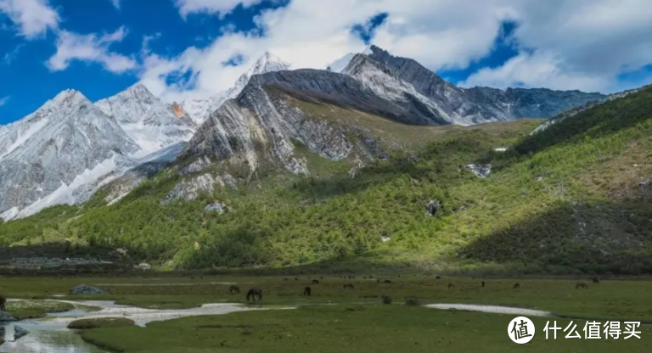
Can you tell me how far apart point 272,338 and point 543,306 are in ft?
136

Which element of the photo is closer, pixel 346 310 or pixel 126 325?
pixel 126 325

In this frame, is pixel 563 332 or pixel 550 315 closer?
pixel 563 332

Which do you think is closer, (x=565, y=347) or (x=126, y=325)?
(x=565, y=347)

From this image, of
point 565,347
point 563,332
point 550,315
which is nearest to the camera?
point 565,347

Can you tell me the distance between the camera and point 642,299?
3100 inches

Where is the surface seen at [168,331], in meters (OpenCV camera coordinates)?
(-15.44, 15.19, 54.81)

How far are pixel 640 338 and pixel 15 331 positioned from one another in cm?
5590

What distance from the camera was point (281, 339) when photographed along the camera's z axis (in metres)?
49.6

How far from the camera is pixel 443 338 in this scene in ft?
159

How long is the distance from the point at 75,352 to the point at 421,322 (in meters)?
33.9

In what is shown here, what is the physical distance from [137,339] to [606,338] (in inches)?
1586

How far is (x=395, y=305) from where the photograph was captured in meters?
78.9

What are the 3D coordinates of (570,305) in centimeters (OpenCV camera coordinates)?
(3221, 1708, 7375)

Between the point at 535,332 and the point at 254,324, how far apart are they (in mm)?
28392

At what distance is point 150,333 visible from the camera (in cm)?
5331

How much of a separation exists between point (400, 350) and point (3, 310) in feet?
164

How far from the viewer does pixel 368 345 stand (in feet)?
152

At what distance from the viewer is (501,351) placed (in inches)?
1651

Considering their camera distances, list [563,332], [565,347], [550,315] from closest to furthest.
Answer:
1. [565,347]
2. [563,332]
3. [550,315]

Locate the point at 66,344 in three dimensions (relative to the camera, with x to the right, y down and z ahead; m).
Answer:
(-22.72, 14.69, 48.97)

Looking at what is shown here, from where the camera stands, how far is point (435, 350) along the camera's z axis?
1702 inches

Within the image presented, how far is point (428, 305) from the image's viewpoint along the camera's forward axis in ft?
258
